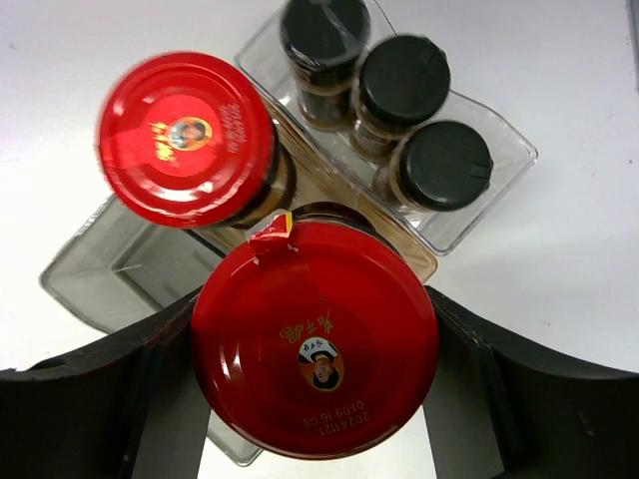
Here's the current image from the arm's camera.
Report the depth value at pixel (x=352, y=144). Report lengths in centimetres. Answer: 26.2
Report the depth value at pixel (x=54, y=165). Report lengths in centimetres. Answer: 28.1
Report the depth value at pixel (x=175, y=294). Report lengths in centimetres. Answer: 28.0
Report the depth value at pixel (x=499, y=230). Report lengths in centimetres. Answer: 27.7
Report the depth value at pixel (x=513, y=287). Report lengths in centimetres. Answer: 27.8
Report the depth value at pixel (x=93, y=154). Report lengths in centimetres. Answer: 28.0
